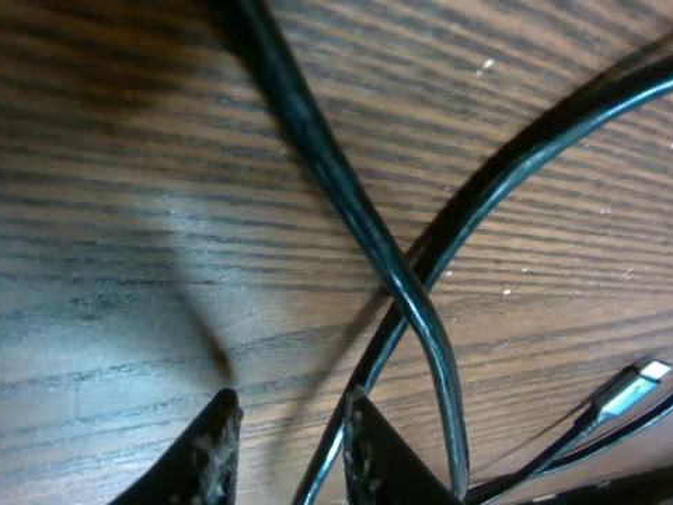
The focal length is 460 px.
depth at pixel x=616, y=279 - 12 cm
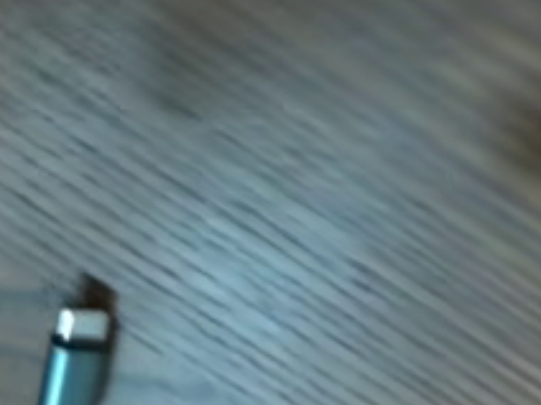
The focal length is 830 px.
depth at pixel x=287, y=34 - 12 cm
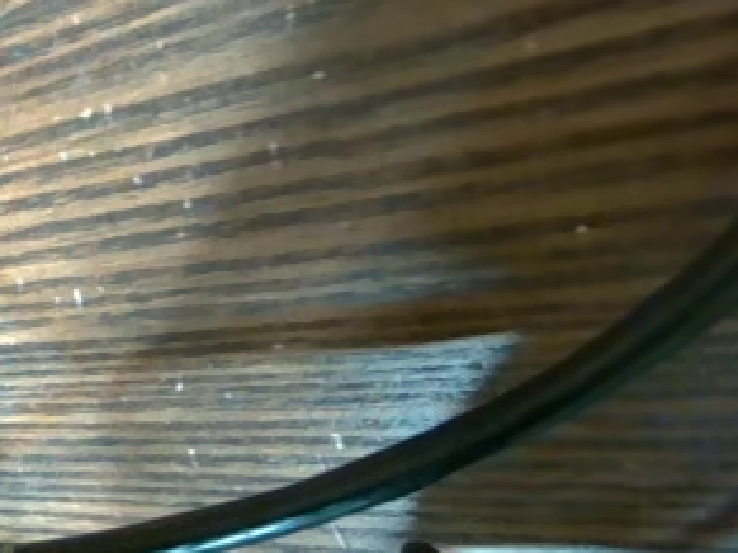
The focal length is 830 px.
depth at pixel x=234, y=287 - 10 cm
